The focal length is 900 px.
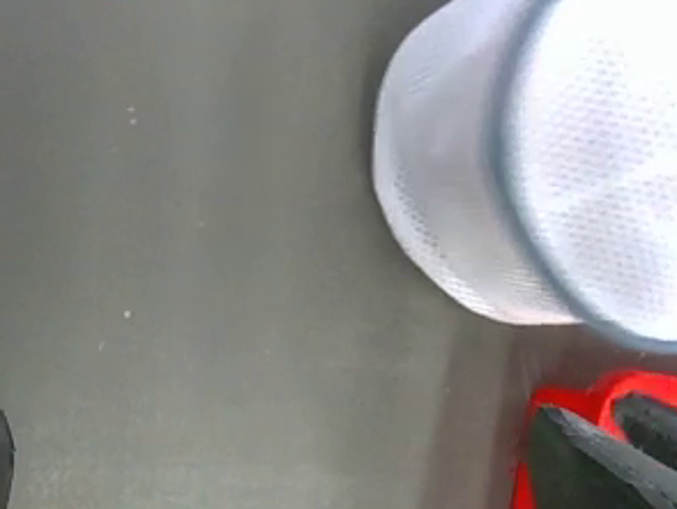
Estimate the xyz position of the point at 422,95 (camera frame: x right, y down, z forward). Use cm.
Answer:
(3.5, -6.7, 39.1)

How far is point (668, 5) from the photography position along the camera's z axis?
306mm

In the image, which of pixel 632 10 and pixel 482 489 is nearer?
pixel 632 10

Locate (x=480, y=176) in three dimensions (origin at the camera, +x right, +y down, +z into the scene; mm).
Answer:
(51, -28, 335)

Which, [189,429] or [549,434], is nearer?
[549,434]

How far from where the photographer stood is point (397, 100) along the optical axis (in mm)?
415

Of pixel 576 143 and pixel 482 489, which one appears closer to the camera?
pixel 576 143

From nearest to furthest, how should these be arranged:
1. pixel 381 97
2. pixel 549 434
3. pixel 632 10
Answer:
pixel 549 434
pixel 632 10
pixel 381 97

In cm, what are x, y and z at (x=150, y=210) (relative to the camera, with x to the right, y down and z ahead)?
(-8.3, -1.9, 39.6)

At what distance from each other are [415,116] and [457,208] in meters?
0.054

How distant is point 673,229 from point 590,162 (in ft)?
0.121

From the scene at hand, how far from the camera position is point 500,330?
0.463 metres

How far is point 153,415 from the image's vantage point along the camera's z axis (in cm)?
39.6

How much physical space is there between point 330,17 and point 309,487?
221 mm

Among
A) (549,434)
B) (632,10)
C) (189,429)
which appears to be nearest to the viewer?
(549,434)

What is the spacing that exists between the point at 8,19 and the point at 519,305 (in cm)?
24.3

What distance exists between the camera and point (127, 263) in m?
0.392

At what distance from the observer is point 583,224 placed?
31.5 cm

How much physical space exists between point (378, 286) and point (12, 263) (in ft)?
0.559

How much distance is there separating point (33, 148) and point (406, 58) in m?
0.171

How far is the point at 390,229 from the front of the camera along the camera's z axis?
0.439m

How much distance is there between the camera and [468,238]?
36.1 centimetres

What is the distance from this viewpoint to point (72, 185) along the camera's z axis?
0.383 m
